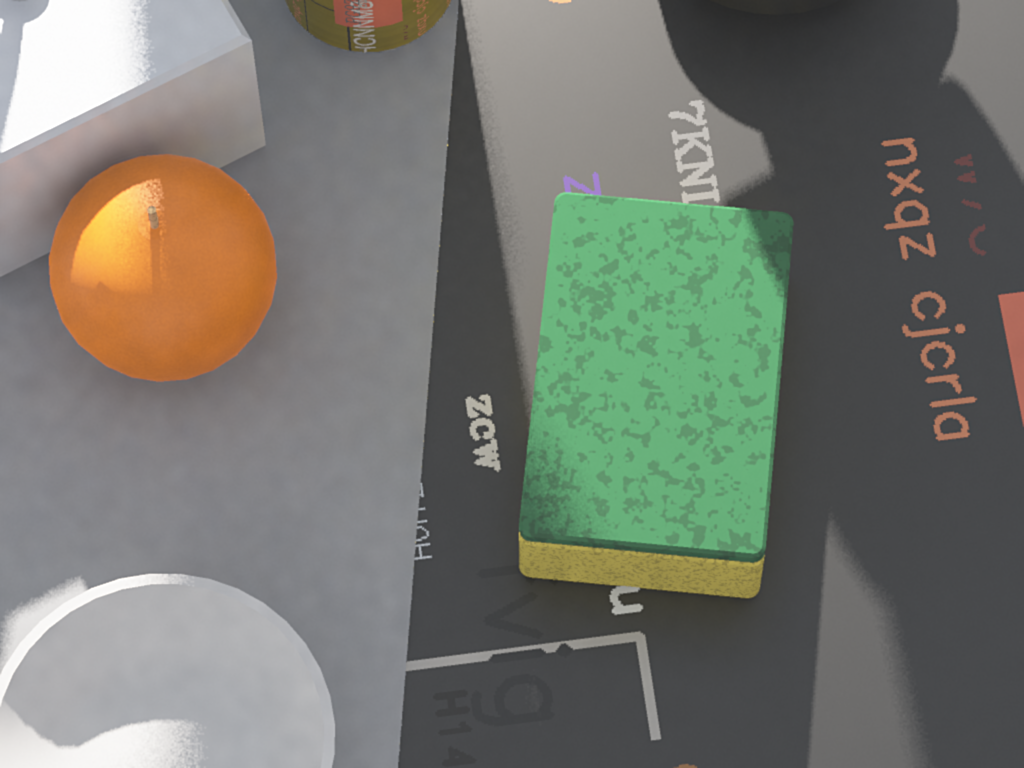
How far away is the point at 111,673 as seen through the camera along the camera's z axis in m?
1.191

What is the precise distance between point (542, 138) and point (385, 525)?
5.14 inches

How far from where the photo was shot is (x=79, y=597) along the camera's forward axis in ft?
3.872

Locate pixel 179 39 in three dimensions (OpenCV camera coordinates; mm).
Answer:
(-93, -97, 1192)

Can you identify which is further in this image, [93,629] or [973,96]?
[973,96]

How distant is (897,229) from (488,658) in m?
0.179

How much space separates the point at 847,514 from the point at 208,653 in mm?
187

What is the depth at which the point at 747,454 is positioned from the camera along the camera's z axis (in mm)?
1184

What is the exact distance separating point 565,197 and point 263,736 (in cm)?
17.6

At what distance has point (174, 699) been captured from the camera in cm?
119.1

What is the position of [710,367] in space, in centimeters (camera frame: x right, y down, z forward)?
(5.6, -0.5, 119.4)

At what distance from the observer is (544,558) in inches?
46.90

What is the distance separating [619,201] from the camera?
1.213m

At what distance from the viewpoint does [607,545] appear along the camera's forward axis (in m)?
1.176

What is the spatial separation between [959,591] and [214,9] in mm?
267

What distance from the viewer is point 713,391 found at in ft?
3.908

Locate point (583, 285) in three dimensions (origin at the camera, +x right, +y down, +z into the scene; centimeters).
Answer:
(2.0, -2.8, 120.3)

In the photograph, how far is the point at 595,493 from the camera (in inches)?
46.44

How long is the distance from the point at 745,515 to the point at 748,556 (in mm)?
12
